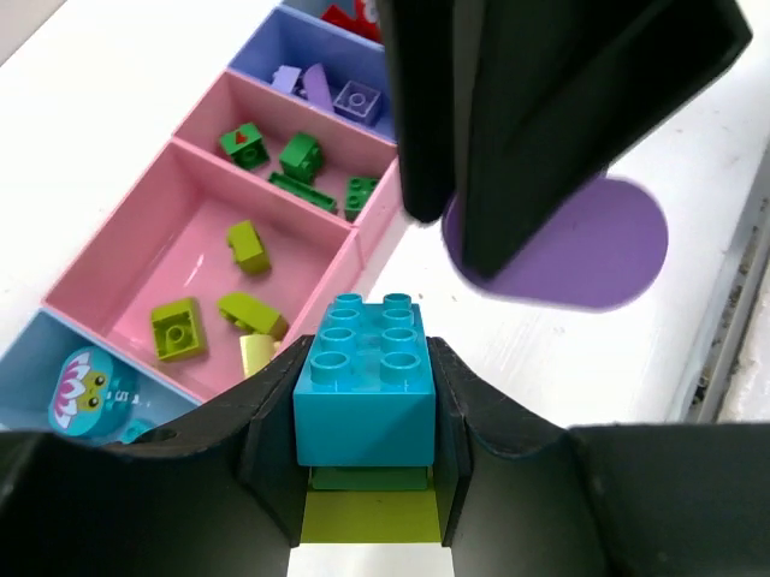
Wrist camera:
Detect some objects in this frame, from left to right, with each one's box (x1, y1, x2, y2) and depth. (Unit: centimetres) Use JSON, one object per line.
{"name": "pink storage bin", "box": [45, 139, 363, 401], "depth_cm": 39.4}
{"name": "blue flower toy brick", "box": [48, 346, 137, 438], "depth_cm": 33.0}
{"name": "pink storage bin", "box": [176, 70, 401, 258], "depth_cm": 39.3}
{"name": "purple toy brick", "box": [333, 81, 383, 126], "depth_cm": 42.6}

